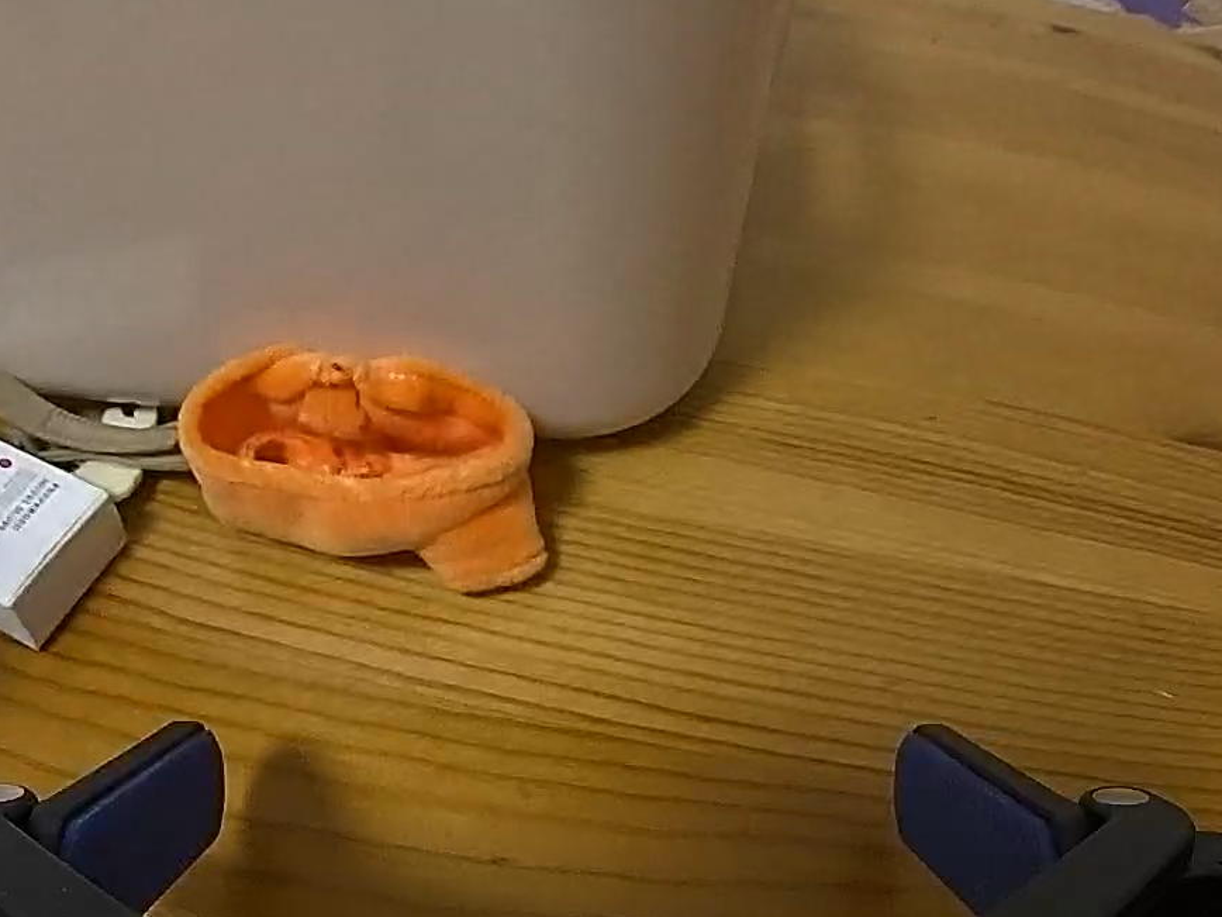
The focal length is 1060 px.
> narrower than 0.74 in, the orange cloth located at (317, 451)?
no
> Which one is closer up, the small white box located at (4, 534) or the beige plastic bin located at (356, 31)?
the beige plastic bin
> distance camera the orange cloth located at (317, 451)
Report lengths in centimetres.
around 18.8 cm
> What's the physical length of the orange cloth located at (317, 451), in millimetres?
around 65 mm
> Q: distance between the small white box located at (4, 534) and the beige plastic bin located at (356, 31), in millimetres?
around 117 mm
